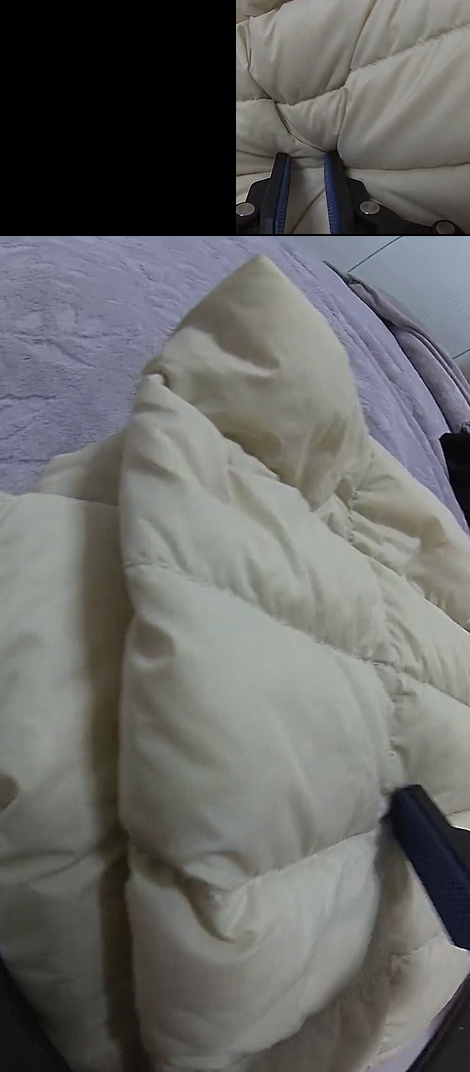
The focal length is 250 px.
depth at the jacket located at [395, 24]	8cm.
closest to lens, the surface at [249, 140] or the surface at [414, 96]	The surface at [414, 96].
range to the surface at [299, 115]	10cm.
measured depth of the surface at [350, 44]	8cm.
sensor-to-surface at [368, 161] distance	9cm.
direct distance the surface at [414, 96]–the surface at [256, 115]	6cm.
